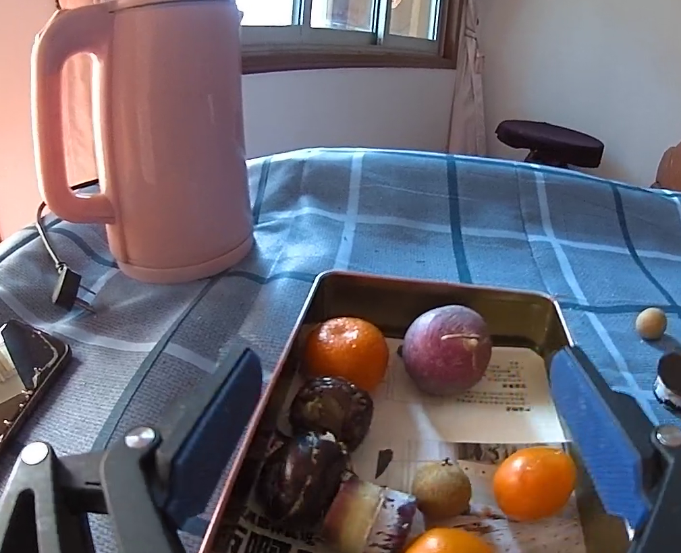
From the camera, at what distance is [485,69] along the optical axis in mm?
2278

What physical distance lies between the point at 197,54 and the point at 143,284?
0.612 ft

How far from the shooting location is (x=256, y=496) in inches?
6.28

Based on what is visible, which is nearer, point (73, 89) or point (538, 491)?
point (538, 491)

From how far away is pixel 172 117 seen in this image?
0.276m

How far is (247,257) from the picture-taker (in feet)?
1.194

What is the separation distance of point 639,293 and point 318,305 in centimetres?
29.4

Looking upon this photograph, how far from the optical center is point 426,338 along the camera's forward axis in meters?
0.209

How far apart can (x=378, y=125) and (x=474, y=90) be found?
2.703 feet

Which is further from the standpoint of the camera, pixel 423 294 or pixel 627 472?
pixel 423 294

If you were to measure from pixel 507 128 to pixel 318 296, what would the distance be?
2050mm

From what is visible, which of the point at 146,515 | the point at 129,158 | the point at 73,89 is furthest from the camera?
the point at 73,89

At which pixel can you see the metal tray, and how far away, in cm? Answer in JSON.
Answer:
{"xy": [435, 285], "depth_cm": 24.8}

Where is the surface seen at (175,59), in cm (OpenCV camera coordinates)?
(-12.6, -15.2, 25.3)

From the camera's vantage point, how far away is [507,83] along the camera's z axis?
2.240 metres

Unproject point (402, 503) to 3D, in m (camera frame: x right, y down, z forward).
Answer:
(0.020, 0.087, 0.139)

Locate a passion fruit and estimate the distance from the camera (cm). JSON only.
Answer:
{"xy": [447, 349], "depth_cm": 20.3}

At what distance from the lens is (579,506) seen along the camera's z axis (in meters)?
0.154

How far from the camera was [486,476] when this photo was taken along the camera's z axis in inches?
7.03
